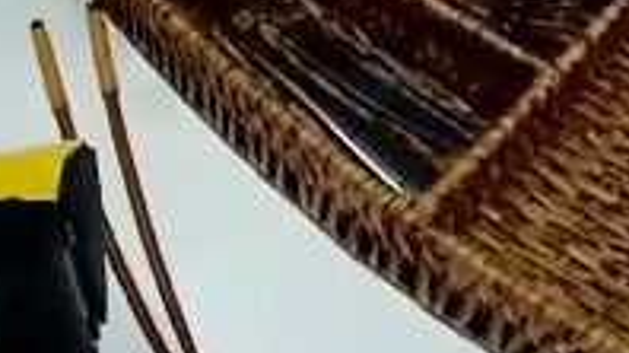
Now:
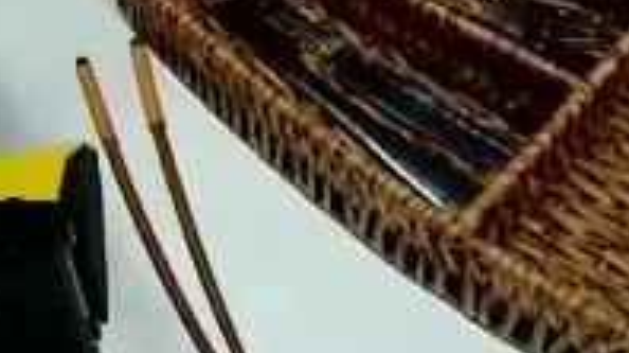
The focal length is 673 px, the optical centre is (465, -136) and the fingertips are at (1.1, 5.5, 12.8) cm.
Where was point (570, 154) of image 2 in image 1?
[534, 141]
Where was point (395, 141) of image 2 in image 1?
[353, 120]
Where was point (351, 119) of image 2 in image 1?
[308, 95]
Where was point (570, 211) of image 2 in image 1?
[531, 200]
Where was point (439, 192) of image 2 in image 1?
[397, 175]
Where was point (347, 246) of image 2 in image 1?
[300, 227]
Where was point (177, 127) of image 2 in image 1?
[129, 96]
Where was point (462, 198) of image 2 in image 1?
[420, 183]
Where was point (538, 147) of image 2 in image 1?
[501, 133]
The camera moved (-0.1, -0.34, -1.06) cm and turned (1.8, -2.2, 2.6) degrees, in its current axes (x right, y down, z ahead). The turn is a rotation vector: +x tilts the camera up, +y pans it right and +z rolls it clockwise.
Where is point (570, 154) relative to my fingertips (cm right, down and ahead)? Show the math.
Match in image 1: (534, 141)
Lens distortion: too large to triangulate
Depth by eye ≈ 25.0 cm
Right of the camera ≈ 4.2 cm
Down from the camera ≈ 11.7 cm
From the fingertips = (right, down, depth) - fingertips = (4.2, 11.7, 25.0) - (1.1, 5.5, 12.8) = (3.1, 6.2, 12.2) cm
Is that point where the fingertips would close? no
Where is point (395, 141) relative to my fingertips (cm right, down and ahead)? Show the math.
Match in image 1: (353, 120)
Lens distortion: too large to triangulate
Depth by eye ≈ 26.5 cm
Right of the camera ≈ -3.0 cm
Down from the camera ≈ 11.7 cm
From the fingertips = (right, down, depth) - fingertips = (-3.0, 11.7, 26.5) - (1.1, 5.5, 12.8) = (-4.1, 6.2, 13.7) cm
Is that point where the fingertips would close? no
